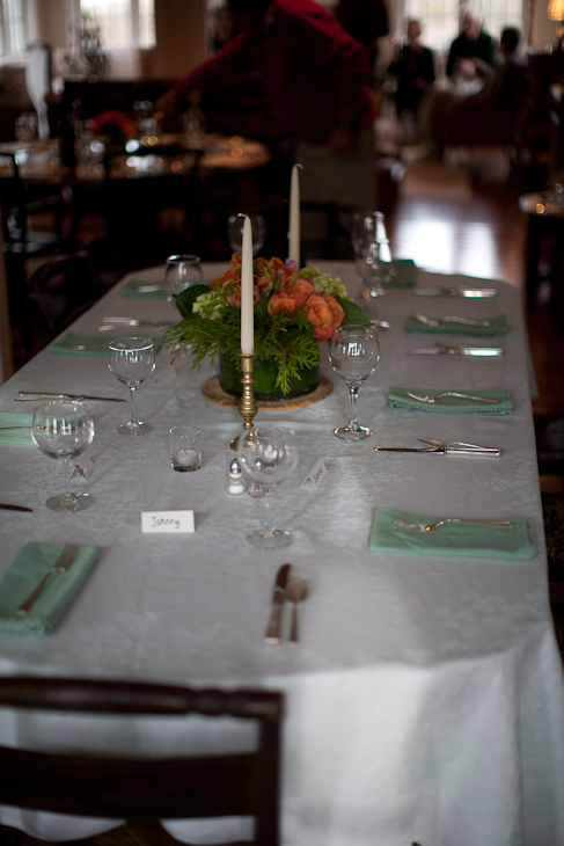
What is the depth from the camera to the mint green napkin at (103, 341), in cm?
217.2
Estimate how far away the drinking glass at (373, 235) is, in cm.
259.6
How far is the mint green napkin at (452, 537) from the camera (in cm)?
127.4
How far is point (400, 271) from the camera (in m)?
2.814
